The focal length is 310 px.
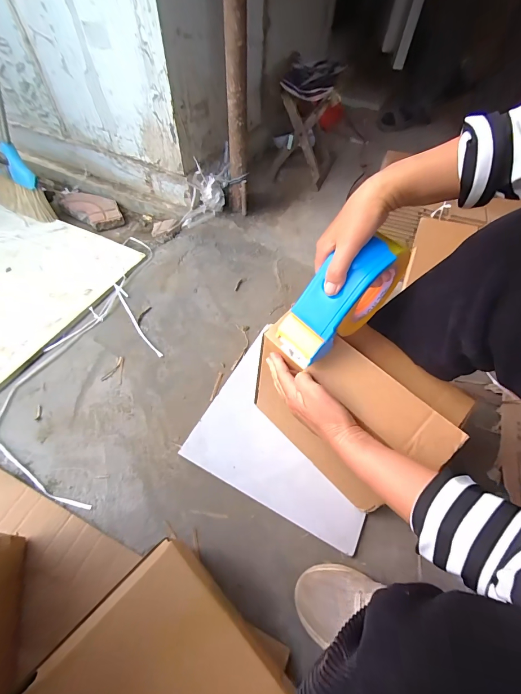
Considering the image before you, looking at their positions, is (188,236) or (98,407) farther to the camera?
(188,236)

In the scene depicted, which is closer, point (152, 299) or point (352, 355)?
point (352, 355)

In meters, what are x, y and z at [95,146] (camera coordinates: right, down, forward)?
(-0.501, -0.609, 0.956)

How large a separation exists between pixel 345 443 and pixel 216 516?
1.016 feet

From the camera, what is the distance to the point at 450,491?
0.263 m

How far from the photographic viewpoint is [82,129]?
92.9cm

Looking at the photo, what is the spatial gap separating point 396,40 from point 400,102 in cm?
21.2

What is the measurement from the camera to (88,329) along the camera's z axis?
2.357 feet

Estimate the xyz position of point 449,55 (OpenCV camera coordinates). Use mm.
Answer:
(807, -1244, 1341)

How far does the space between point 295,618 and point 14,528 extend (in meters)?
0.447

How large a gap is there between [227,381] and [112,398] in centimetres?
23.2

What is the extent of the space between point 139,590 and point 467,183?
1.793ft

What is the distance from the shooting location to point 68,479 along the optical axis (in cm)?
54.6

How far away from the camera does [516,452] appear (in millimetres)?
577

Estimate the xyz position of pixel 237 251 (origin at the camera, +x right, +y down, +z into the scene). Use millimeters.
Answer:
(-67, -274, 901)

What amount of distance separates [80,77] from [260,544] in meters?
1.145

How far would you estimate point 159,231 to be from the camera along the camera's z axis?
2.991 ft

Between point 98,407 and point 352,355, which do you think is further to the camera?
point 98,407

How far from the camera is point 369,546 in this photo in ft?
1.624

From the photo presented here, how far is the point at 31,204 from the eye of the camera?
93.4 centimetres

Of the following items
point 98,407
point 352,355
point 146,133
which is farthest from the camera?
point 146,133

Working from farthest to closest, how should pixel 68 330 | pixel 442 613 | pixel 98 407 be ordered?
1. pixel 68 330
2. pixel 98 407
3. pixel 442 613

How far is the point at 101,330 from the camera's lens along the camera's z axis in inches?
28.25
